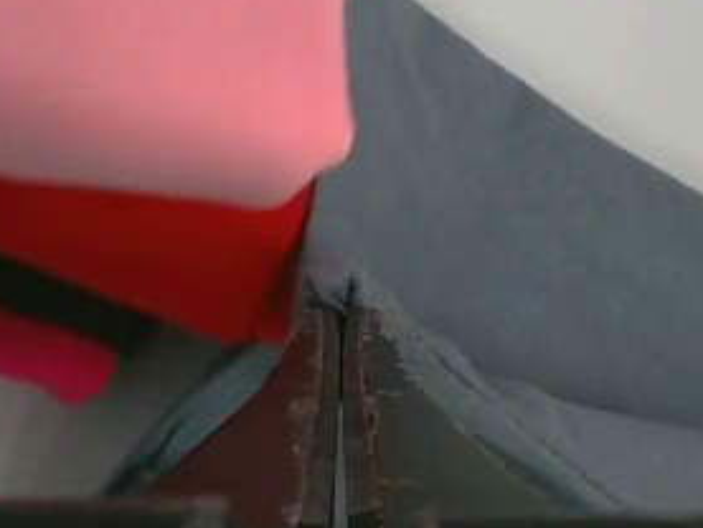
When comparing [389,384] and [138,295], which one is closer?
[389,384]

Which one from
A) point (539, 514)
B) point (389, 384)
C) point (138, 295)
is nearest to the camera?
point (539, 514)

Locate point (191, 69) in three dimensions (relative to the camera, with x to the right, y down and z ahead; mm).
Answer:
(-21, -26, 129)

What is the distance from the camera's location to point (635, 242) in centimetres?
26.7

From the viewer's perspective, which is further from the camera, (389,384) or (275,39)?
(275,39)

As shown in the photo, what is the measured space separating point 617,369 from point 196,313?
0.134 metres

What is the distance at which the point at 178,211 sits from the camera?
0.496 ft

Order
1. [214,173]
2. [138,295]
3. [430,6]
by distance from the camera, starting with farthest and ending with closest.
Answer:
[430,6], [138,295], [214,173]

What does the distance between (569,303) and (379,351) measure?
14.1cm

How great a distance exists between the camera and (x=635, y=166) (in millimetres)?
272

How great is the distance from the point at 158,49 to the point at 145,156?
0.014 m

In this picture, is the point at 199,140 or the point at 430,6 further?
the point at 430,6

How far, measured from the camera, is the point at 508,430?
0.798 feet

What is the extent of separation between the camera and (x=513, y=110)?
0.843 feet

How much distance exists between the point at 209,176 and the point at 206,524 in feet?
0.330

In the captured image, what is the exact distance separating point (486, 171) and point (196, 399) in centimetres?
9.4

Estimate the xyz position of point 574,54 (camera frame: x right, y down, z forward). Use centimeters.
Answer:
(6.0, -5.8, 26.9)

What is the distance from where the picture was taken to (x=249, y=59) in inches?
5.25

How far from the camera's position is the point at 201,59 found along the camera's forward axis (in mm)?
130

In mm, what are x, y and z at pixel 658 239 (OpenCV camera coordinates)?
(83, -7, 270)

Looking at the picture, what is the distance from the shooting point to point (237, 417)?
0.103m

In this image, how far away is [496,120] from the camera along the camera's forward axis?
254mm

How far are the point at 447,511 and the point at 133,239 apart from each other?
0.292ft
